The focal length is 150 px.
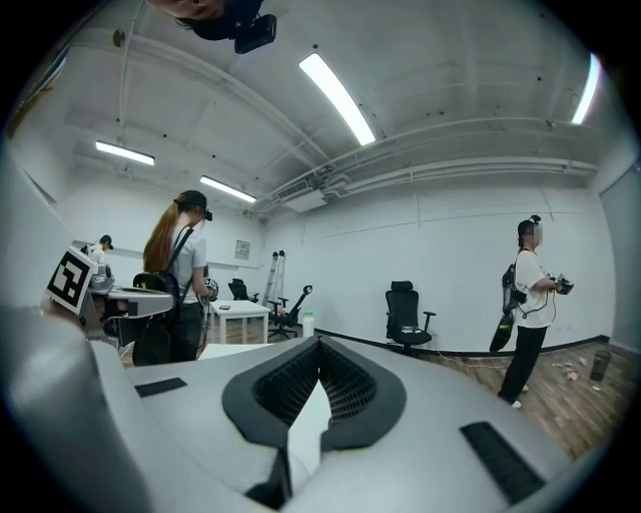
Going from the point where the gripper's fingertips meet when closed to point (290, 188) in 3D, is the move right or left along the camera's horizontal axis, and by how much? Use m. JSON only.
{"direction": "left", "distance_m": 0.607}

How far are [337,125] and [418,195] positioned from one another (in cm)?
183.9

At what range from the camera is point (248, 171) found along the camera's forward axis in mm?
2869

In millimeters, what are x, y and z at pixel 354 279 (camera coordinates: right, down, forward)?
(633, 371, 2849)

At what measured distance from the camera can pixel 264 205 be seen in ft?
13.104

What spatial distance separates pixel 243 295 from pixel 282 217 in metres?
2.473

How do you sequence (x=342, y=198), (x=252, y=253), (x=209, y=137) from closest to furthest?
(x=209, y=137)
(x=342, y=198)
(x=252, y=253)

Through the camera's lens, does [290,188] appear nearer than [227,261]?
Yes

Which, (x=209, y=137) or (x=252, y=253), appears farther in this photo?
(x=252, y=253)

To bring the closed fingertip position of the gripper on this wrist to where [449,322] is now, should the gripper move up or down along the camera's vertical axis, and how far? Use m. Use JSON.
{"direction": "down", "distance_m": 0.899}

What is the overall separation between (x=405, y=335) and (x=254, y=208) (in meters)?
4.458

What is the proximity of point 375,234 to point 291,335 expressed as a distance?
255.5cm

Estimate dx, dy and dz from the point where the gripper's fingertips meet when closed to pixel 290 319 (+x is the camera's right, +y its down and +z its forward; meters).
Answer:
(-0.533, 1.017, 2.494)

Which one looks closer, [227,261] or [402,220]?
[402,220]

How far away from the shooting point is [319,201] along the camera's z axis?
316.8cm

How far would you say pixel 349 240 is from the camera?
3.027 meters

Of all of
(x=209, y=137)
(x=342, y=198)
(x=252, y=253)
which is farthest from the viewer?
(x=252, y=253)

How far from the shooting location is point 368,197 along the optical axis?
9.556ft

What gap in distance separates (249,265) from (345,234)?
2.920m

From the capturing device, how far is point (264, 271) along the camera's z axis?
450.8cm

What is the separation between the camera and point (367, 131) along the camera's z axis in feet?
4.651

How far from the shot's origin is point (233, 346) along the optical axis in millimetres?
673

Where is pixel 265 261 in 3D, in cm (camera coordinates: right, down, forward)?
(-170.8, 4.2, 454.7)

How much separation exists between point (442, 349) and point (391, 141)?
3.464 m

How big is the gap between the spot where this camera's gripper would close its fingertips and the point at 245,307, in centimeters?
194.4

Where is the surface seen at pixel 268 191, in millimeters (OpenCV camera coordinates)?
(-1346, -1755, 3619)

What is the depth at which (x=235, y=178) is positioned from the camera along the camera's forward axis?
9.931ft
